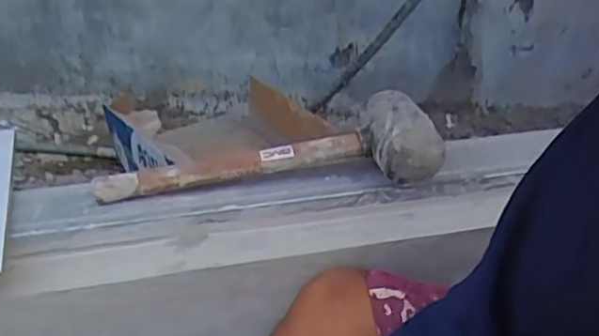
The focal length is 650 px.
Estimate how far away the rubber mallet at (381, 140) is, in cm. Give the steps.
Opposite edges: (95, 179), (445, 155)
True size ≈ 31.2 cm
Apparent size = √((445 − 95)² + (179 − 155)²) = 351 px
Depth = focal length × true size / apparent size = 650 × 31.2 / 351 = 57.8 cm
